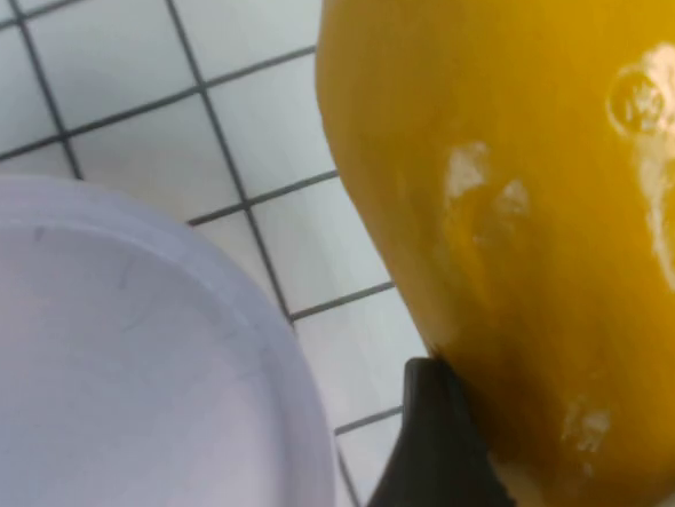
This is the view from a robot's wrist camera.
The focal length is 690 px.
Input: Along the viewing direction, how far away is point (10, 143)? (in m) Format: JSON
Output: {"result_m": 0.234}
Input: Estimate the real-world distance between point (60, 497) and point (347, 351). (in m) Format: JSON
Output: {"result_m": 0.106}
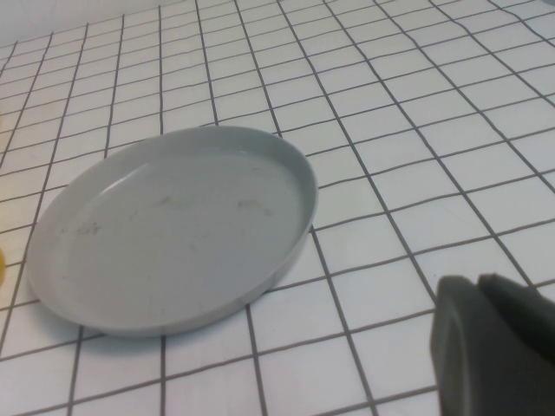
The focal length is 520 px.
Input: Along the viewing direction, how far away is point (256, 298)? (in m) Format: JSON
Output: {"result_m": 0.299}
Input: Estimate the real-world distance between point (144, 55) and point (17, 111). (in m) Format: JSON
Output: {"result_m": 0.144}
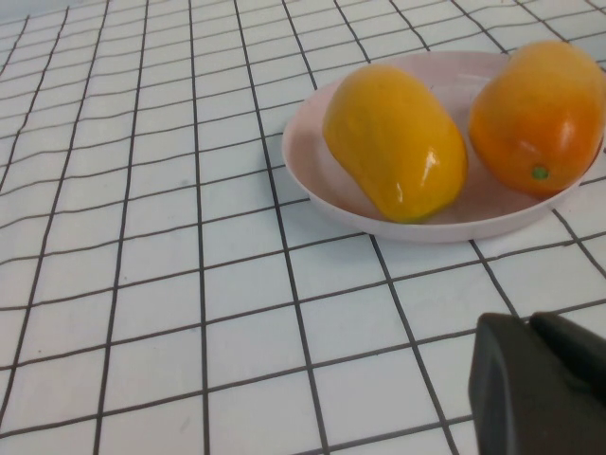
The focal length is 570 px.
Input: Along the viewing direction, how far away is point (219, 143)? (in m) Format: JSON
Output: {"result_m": 0.415}
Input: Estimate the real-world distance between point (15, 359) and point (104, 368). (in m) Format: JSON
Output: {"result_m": 0.053}
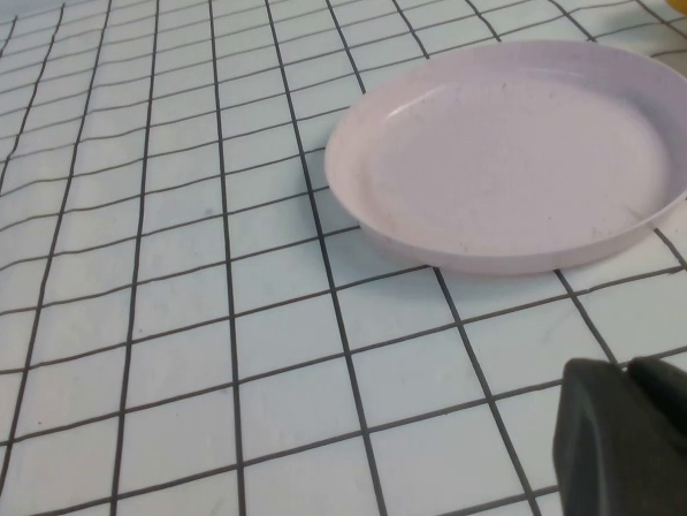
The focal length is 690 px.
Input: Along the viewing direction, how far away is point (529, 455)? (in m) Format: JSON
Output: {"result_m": 0.242}
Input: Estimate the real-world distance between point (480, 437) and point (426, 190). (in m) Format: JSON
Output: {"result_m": 0.146}
